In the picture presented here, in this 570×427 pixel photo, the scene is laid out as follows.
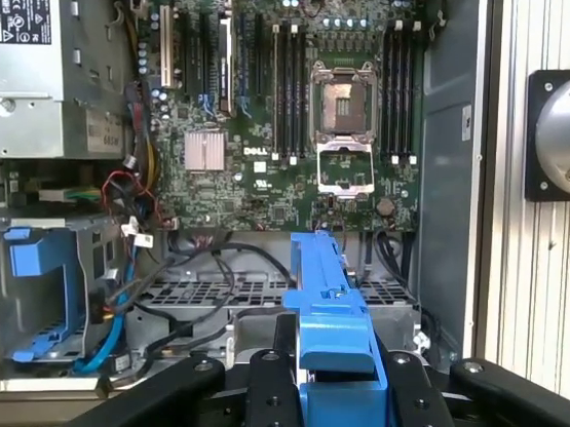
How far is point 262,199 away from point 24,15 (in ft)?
0.906

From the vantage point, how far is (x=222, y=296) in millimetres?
436

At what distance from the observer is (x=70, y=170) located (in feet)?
1.389

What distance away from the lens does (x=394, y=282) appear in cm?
48.9

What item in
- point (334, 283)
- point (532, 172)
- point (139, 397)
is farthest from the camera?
point (532, 172)

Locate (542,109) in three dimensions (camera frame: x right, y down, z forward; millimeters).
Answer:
(316, -127, 479)

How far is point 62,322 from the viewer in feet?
1.366

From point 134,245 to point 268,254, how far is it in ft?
0.499

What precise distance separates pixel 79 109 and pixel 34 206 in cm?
9.7

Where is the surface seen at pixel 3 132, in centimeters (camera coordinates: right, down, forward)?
(-22.1, -6.3, 31.6)

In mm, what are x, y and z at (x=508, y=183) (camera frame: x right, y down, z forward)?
(283, -38, 498)

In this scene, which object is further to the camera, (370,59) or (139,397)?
(370,59)

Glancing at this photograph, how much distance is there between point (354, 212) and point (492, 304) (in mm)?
226

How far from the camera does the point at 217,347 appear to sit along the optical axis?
40.1 centimetres

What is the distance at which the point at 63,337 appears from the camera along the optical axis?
380 millimetres

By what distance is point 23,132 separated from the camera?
31.6 centimetres

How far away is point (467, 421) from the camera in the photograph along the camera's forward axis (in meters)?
0.098

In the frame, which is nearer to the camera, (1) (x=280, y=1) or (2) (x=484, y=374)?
(2) (x=484, y=374)

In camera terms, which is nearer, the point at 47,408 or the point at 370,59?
the point at 47,408

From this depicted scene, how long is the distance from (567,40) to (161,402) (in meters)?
0.591

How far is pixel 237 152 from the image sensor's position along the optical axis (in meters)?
0.465

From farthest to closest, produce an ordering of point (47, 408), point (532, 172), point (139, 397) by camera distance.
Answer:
1. point (532, 172)
2. point (47, 408)
3. point (139, 397)

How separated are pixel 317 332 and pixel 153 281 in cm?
41.3
